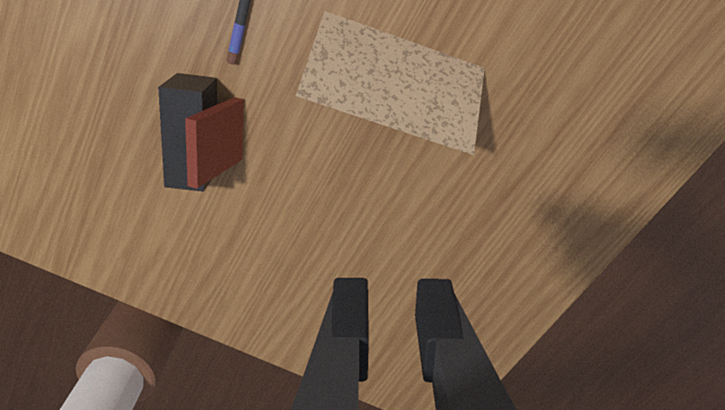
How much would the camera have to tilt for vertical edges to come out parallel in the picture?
About 63 deg.
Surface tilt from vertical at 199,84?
About 0 deg.
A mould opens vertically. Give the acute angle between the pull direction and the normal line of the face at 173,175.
About 0 deg.
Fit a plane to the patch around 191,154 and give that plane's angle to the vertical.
About 73 deg.
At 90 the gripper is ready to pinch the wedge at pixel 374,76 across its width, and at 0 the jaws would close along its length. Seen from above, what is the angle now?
About 18 deg.
